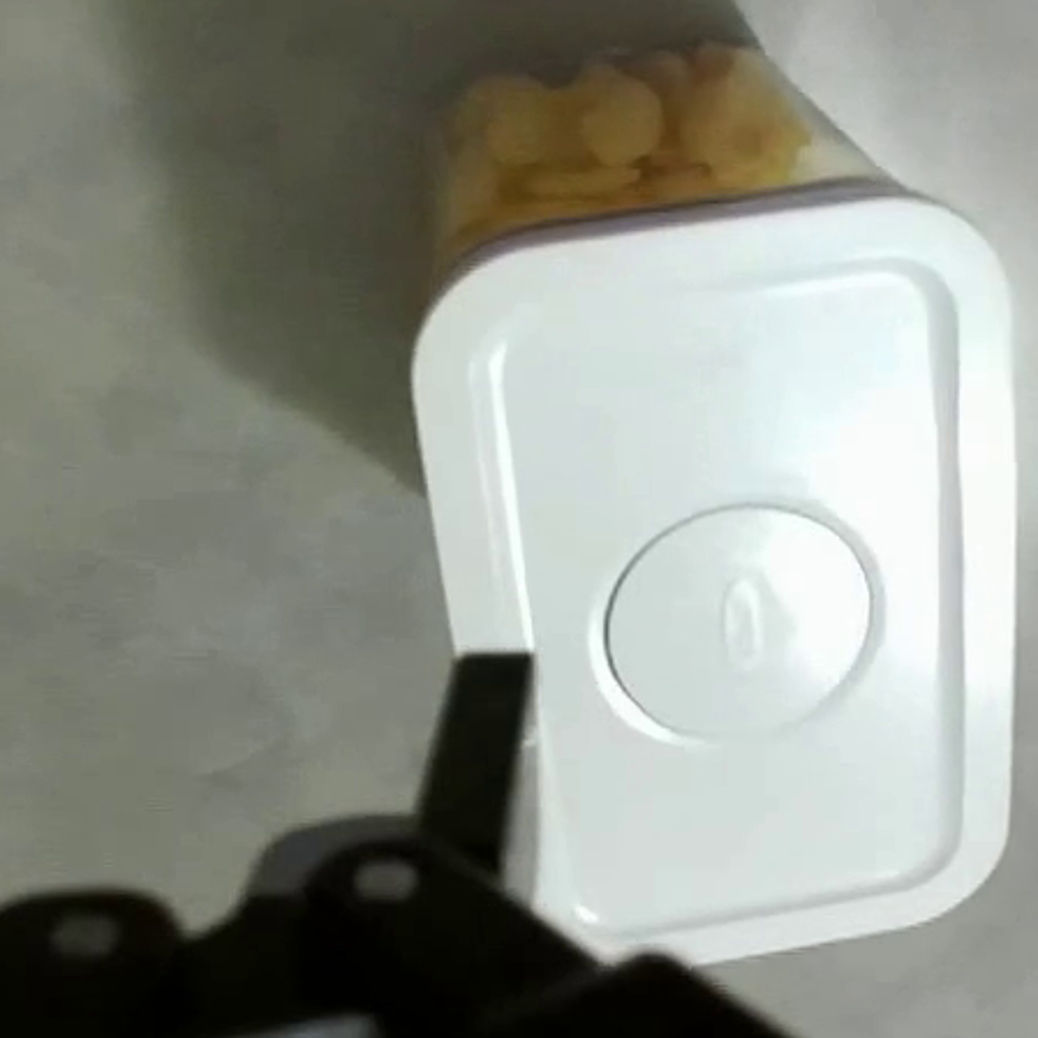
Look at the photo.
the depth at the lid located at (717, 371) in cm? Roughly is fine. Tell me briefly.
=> The depth is 30 centimeters.
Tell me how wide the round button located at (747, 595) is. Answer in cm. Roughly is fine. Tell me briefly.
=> Just about 5 centimeters.
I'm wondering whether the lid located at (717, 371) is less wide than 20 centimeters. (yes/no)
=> Yes.
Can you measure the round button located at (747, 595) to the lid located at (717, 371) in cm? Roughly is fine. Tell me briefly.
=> Estimated: 5 centimeters.
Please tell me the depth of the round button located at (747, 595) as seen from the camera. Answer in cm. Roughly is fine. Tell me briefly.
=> Looks like 32 centimeters.
